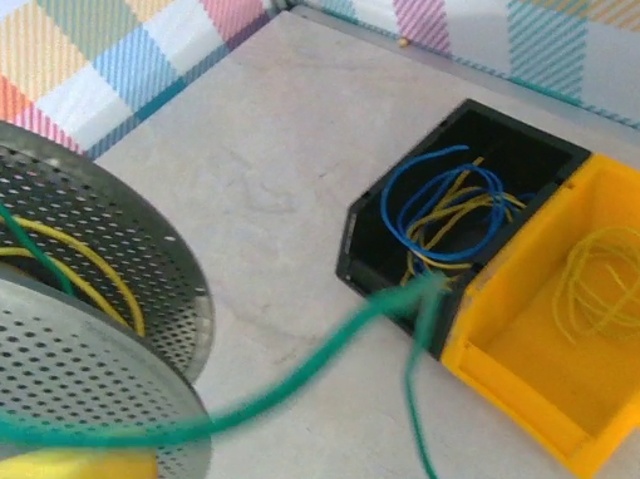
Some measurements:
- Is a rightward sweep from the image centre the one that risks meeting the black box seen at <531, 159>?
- Yes.
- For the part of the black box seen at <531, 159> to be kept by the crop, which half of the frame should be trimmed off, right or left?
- Left.
